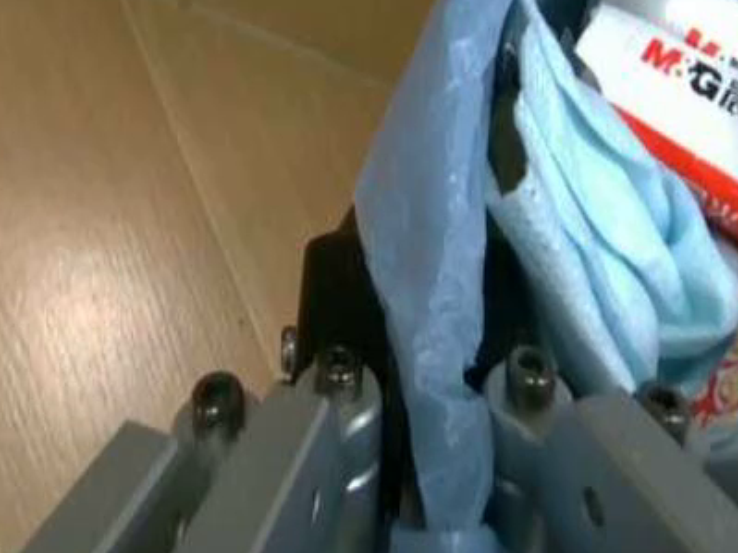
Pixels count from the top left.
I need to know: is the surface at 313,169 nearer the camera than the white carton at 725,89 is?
No.
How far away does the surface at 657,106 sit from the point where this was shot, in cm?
13.0 cm.
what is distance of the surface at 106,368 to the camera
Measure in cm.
30.1 cm.
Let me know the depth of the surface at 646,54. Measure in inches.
5.2 in.
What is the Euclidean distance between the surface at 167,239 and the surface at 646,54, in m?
0.252 m.
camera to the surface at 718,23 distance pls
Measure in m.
0.133 m.
